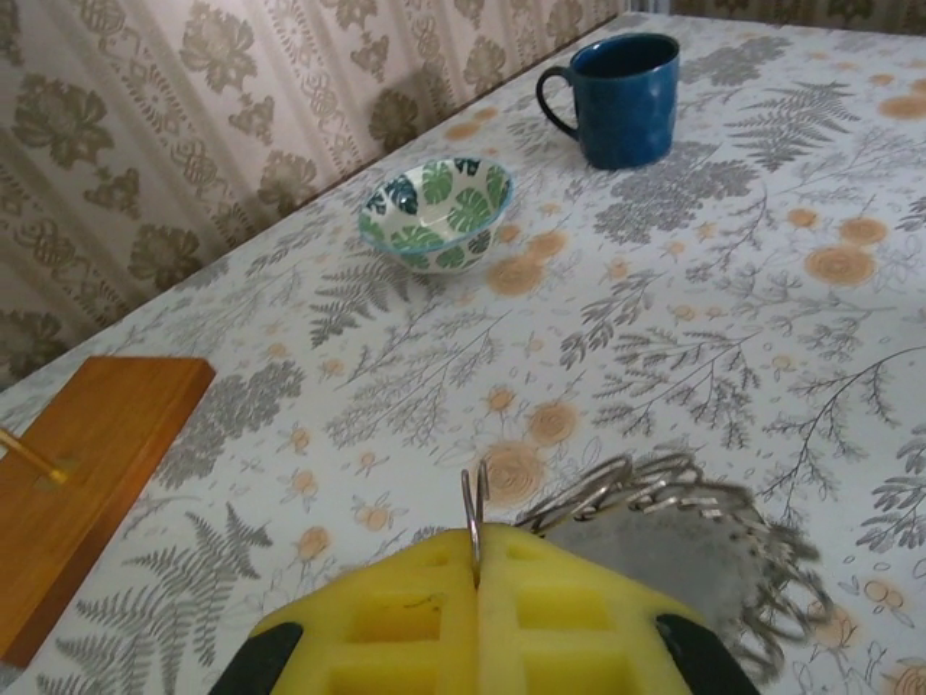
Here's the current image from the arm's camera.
Measured only along the gripper's pointing direction, how far away from the fingertips is the blue mug at pixel (x=622, y=78), in inches? Answer: About 16.3 inches
Measured only along the gripper's pointing direction, how far away from the fingertips is the leaf-patterned bowl at pixel (x=431, y=217), in inches? Answer: About 16.3 inches
What's the sideways correction so the jaws line up with the leaf-patterned bowl at pixel (x=431, y=217), in inches? Answer: Left by 1.4 inches
Move the end effector until it points at the blue mug at pixel (x=622, y=78) — how far in each direction, sideways and vertical, in inches? Answer: Right by 4.6 inches / up by 2.8 inches
